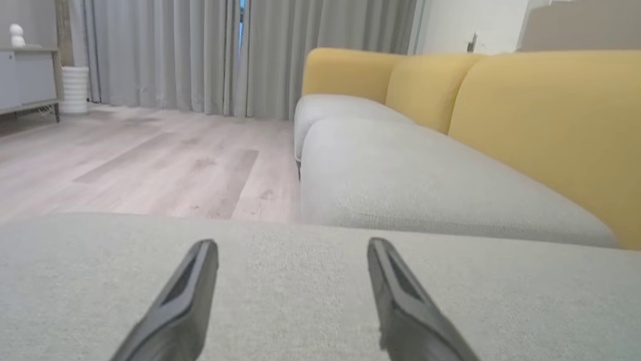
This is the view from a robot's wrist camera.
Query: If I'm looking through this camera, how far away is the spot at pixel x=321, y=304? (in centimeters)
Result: Around 30.3cm.
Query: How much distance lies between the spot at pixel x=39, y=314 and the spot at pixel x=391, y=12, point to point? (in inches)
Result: I'd say 146.1in.
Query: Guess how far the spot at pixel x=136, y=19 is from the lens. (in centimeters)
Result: I'd estimate 340.3cm.
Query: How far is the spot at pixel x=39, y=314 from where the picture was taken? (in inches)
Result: Around 10.2in.
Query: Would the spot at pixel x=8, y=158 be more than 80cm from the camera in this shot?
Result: Yes
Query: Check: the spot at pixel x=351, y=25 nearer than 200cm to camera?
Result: No
